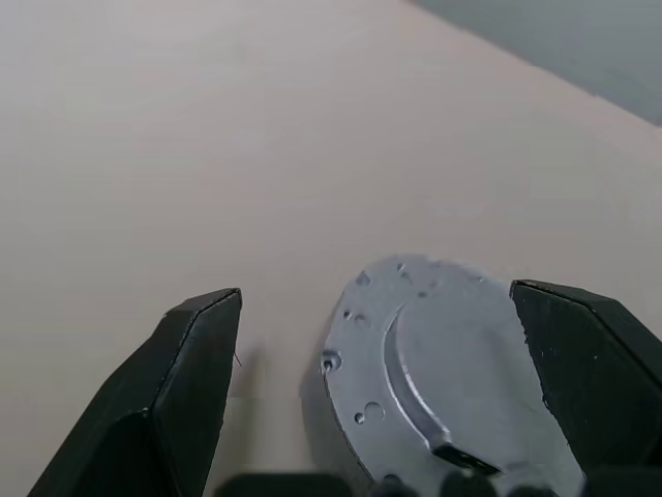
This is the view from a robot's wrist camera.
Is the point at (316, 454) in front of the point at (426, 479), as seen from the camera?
nope

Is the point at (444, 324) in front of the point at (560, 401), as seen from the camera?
nope

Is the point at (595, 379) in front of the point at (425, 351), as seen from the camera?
yep

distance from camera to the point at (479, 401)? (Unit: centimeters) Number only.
10.3

